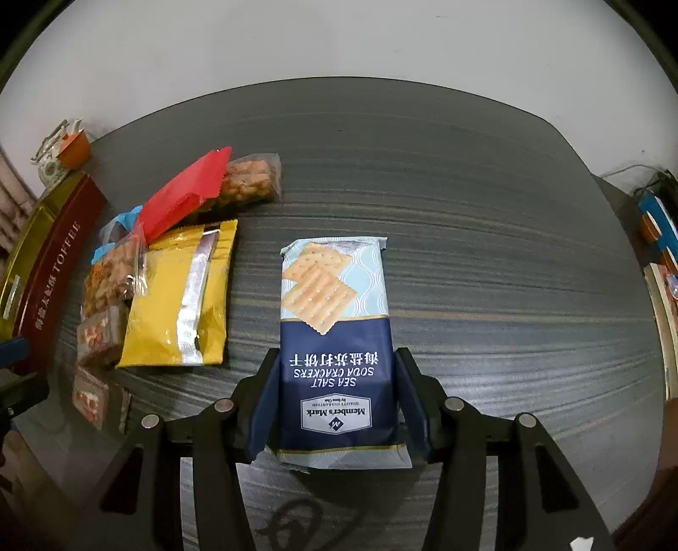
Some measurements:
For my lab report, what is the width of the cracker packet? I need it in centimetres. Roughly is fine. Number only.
5
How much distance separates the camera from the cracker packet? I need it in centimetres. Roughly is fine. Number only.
12
